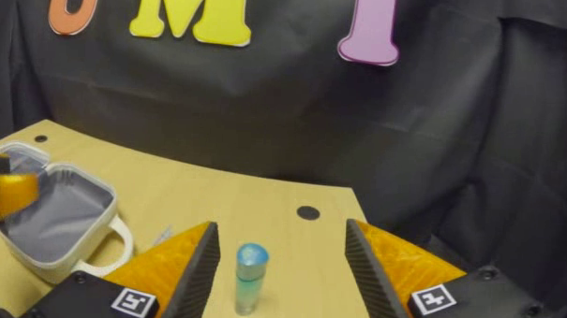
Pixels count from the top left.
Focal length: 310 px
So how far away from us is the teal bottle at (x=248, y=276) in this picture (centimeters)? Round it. About 33 cm
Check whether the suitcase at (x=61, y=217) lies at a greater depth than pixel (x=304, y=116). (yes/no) No
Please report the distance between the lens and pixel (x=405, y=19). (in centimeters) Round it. About 66 cm
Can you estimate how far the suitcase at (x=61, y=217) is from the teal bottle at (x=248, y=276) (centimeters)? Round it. About 40 cm
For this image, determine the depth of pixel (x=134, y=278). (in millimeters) About 92 mm
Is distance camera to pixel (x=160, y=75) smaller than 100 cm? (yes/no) Yes
